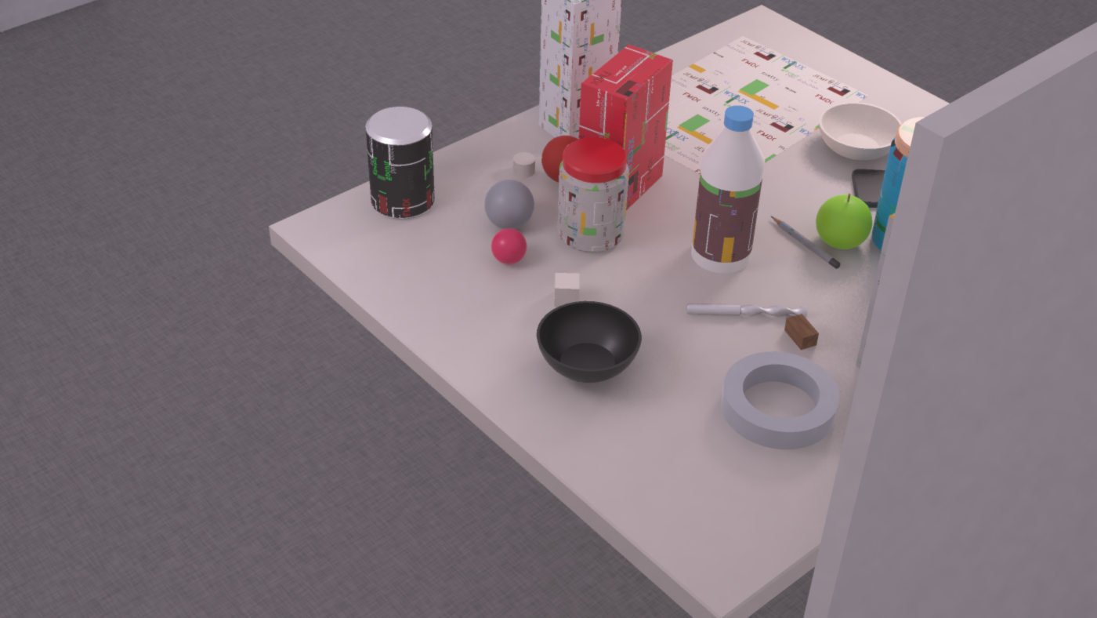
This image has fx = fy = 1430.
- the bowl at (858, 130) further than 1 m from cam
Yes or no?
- Yes
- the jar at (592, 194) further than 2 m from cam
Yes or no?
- No
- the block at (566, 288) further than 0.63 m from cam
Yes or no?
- Yes
